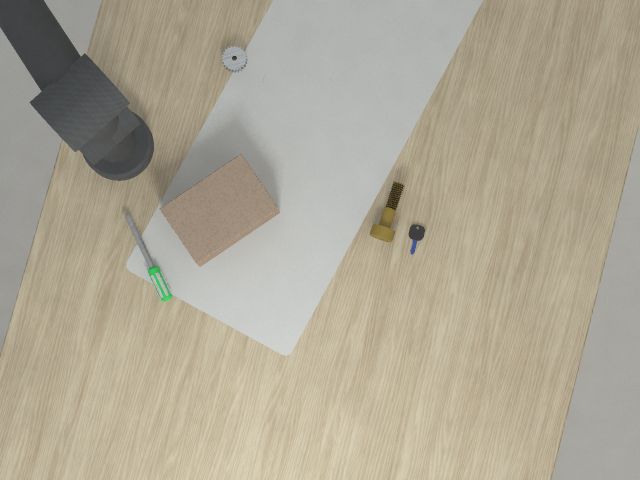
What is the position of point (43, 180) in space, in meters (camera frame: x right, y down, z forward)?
(-0.518, -0.112, 2.527)

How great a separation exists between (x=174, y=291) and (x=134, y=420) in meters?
0.171

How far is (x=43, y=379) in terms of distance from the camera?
1.711 metres

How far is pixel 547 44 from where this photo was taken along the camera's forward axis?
1753 mm

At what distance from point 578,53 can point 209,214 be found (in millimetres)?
524

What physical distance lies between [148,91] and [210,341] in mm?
333

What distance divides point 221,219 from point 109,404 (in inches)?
10.90

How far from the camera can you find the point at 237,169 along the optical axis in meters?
1.683

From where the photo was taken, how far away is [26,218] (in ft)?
8.268

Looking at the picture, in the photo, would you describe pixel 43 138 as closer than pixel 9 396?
No

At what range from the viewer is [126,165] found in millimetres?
1701

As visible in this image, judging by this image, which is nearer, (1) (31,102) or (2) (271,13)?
(1) (31,102)

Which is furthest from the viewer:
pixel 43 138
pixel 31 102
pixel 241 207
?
pixel 43 138

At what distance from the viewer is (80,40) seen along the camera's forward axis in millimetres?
2551

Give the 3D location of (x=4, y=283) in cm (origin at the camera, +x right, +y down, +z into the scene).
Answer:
(-58.7, 8.1, 250.9)

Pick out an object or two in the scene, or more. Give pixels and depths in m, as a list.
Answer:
- box (220,210): 1.678 m
- bolt (388,215): 1.709 m

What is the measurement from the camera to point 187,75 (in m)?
1.748

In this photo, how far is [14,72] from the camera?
8.350 feet
